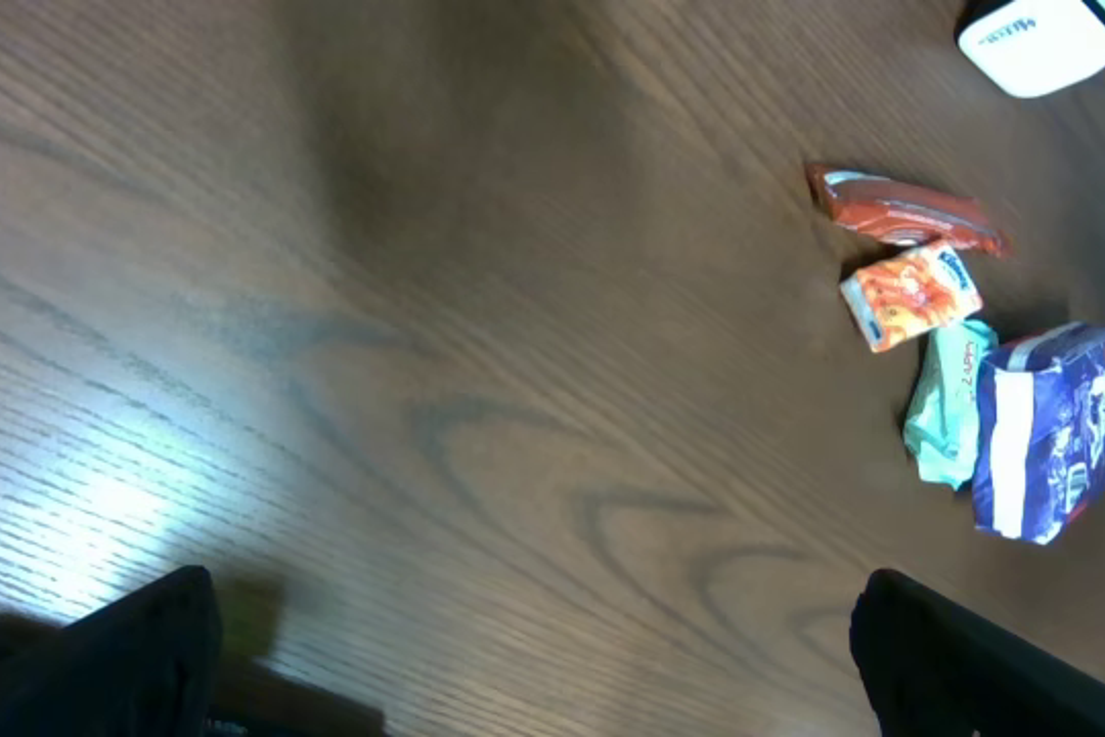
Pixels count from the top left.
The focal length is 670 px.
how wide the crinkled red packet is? The crinkled red packet: about 0.037 m.
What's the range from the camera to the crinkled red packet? 0.419 m from the camera.
